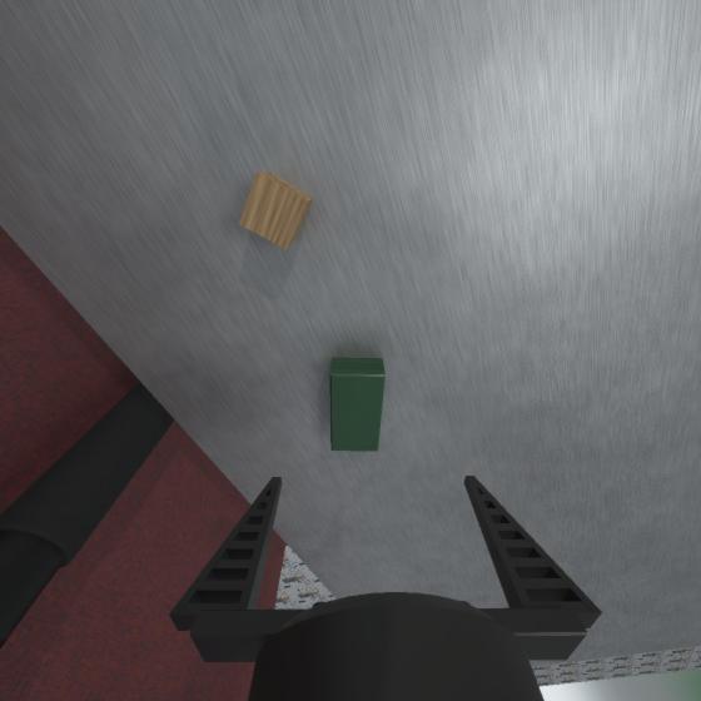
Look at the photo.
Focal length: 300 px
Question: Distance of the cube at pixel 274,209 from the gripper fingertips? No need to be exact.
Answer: approx. 0.14 metres

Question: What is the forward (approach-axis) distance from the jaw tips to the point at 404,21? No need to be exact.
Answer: approx. 0.11 metres

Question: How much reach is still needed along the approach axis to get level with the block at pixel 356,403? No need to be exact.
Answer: approx. 0.09 metres

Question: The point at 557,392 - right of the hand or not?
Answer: yep

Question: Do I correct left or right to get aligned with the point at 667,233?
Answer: right

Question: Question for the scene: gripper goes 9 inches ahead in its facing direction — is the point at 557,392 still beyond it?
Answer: nope

